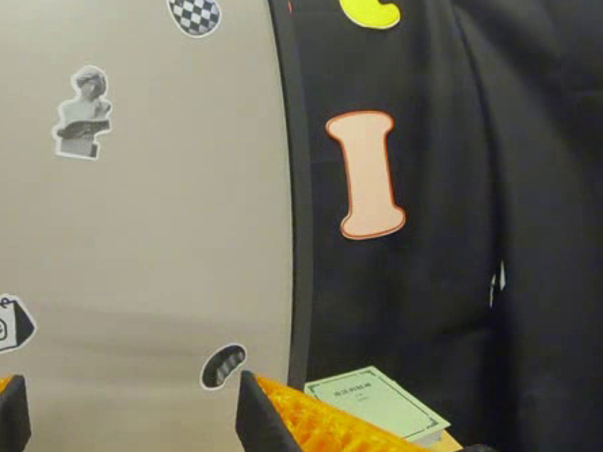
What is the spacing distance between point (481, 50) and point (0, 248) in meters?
1.101

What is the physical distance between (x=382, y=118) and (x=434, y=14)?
0.390 metres

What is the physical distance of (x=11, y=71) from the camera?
0.175 m

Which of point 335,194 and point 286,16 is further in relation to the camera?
point 335,194

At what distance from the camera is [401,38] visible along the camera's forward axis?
99.0 centimetres

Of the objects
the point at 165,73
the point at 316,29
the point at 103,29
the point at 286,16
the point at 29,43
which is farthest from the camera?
the point at 316,29

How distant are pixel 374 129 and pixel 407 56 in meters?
0.245

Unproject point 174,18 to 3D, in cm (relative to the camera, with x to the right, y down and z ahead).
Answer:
(-7.6, -16.2, 25.7)

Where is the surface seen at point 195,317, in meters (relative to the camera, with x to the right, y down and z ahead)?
(-0.073, 0.075, 0.299)

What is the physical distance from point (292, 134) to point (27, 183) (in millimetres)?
221

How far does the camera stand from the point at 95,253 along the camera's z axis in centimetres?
23.0

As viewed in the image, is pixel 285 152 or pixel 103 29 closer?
pixel 103 29

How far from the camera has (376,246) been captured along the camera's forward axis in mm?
996

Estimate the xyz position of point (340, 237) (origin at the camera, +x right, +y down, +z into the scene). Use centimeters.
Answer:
(8.9, 2.9, 96.5)

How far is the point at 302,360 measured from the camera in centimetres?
41.1

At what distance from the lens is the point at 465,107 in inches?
39.03

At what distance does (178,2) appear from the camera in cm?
25.8

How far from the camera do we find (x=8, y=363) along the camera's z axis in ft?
0.623

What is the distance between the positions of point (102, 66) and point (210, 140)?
9.6cm

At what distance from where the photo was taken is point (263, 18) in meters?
0.325

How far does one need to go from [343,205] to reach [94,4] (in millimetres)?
787

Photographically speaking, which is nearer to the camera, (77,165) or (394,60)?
(77,165)

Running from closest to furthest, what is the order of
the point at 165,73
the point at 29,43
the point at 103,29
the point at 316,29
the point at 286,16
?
1. the point at 29,43
2. the point at 103,29
3. the point at 165,73
4. the point at 286,16
5. the point at 316,29
